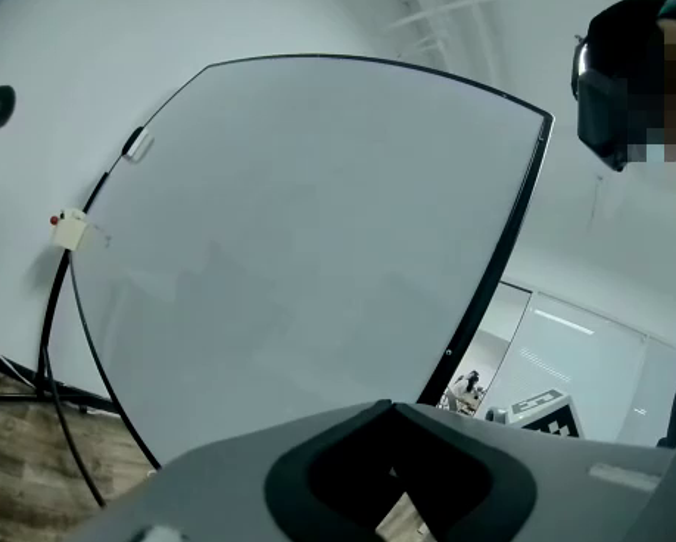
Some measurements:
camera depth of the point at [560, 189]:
174 cm
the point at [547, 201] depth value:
197 cm
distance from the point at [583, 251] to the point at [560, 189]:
80 cm
